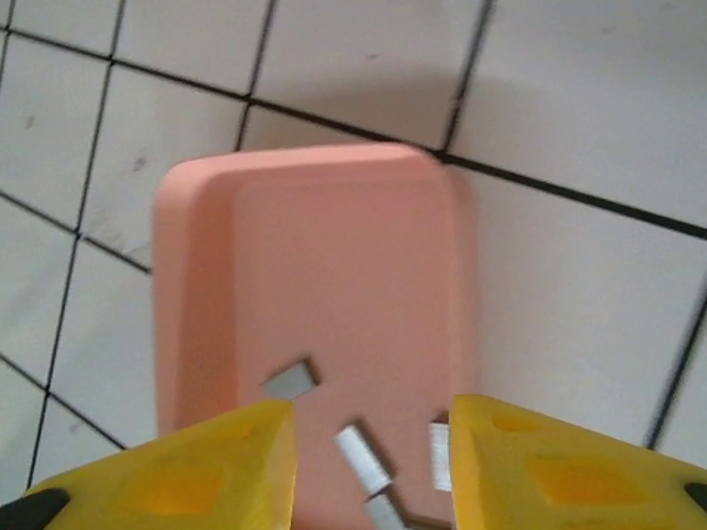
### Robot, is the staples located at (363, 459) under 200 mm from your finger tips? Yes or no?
yes

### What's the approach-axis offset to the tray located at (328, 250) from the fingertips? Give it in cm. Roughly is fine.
15

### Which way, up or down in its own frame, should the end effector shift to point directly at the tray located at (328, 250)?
down

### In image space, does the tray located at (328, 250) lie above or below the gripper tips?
above

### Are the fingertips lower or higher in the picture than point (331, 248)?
lower

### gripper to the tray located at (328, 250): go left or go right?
left

